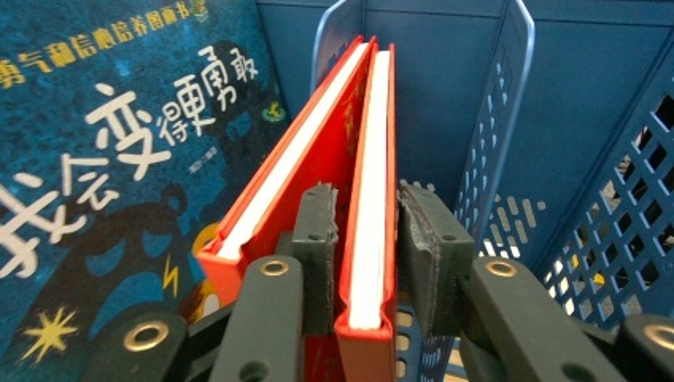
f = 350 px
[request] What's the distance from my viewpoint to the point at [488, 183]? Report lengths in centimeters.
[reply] 15.3
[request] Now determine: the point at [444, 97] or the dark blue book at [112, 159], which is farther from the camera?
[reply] point at [444, 97]
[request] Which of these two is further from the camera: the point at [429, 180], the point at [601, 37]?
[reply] point at [429, 180]
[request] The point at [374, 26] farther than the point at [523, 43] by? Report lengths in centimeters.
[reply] 7.7
